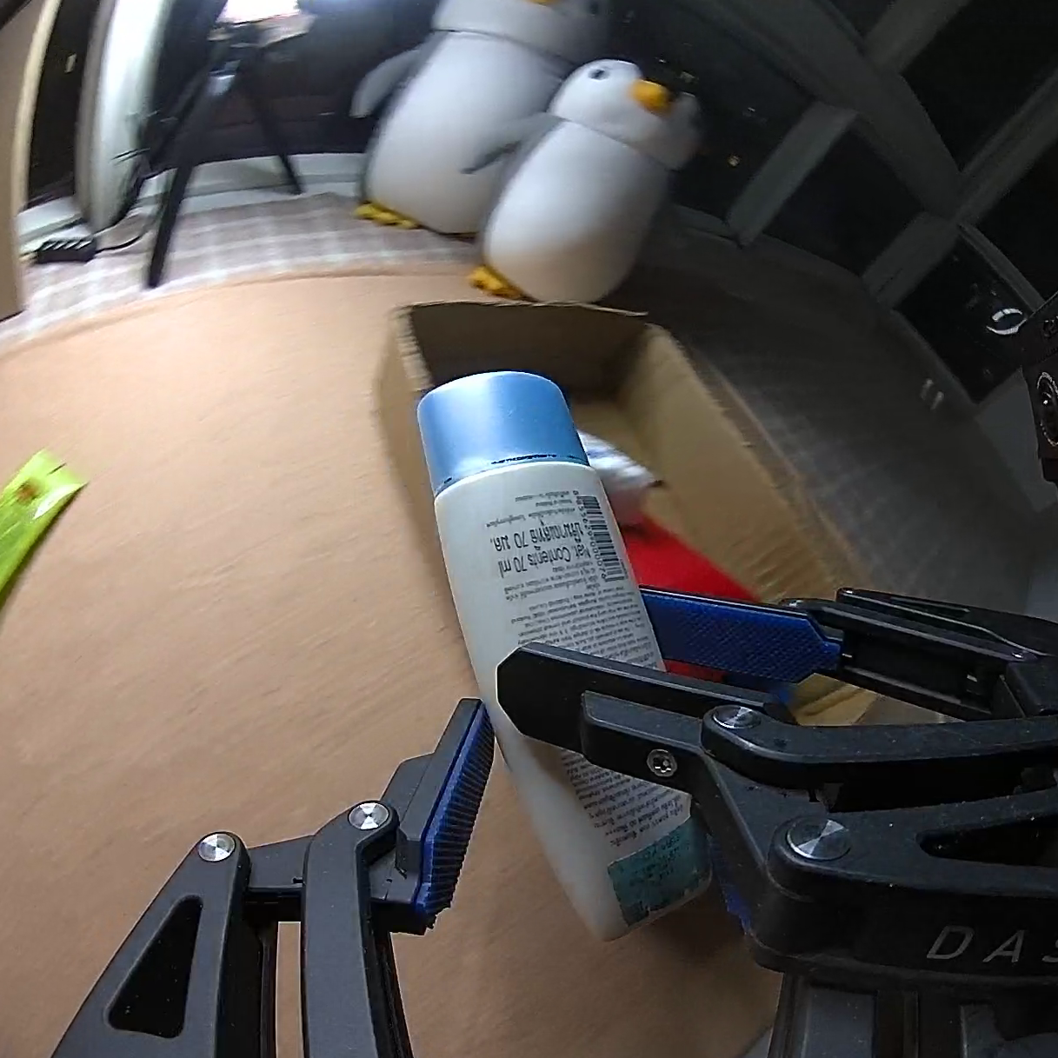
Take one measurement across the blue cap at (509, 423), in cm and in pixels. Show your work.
Actual size ≈ 3.9 cm
Edge pixels: (422, 440), (570, 412)
Apparent size = sqrt((570 - 422)^2 + (440 - 412)^2) = 151 px
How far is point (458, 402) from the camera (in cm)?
12.6
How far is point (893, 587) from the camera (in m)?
0.432
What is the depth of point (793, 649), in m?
0.128
